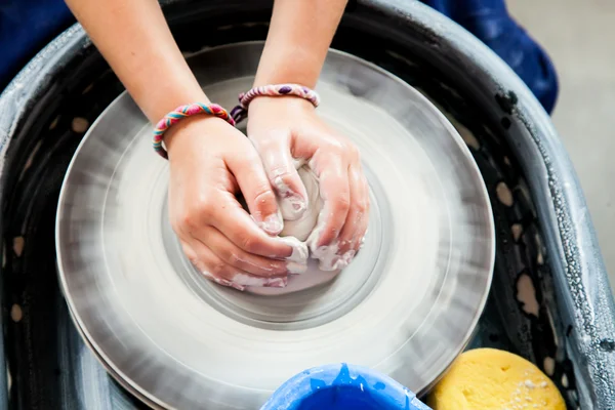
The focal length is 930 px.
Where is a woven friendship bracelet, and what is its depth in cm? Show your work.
Position in the image: (272, 91)
Endpoints: (231, 111), (315, 91)
Apparent size = √((315 - 231)² + (111 - 91)²) = 86 px
True size ≈ 6.3 cm
Depth = focal length × true size / apparent size = 930 × 6.3 / 86 = 68.1 cm
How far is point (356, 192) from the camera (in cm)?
63.5
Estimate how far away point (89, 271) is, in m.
0.658
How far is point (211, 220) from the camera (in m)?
0.613
